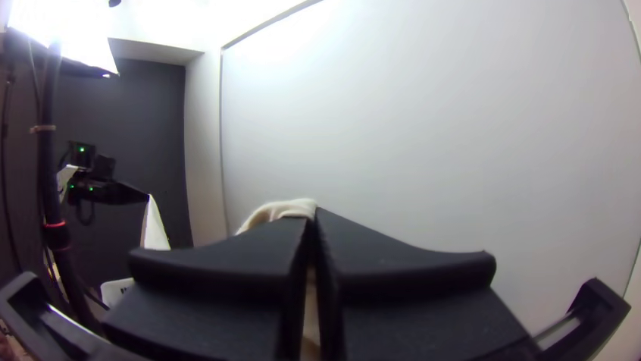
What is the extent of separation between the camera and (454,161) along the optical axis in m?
0.651

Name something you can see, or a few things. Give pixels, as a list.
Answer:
- shirt (278, 211)

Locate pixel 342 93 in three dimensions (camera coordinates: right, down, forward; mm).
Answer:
(74, -290, 839)

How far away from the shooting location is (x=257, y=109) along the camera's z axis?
43.89 inches

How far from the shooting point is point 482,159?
0.601m

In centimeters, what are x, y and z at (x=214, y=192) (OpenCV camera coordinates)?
(-62.7, 8.2, 146.6)

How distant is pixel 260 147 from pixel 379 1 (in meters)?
0.779

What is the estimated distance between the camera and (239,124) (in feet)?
3.995

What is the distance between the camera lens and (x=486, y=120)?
57.4 cm

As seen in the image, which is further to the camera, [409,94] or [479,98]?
[409,94]

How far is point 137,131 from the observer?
56.31 inches

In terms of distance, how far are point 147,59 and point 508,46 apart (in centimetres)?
198.4

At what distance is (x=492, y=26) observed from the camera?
1.632ft

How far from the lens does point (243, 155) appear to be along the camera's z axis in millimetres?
1228

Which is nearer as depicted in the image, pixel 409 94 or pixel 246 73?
pixel 409 94

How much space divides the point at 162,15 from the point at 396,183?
1.645m

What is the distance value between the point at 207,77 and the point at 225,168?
0.586m

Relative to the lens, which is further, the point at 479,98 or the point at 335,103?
the point at 335,103
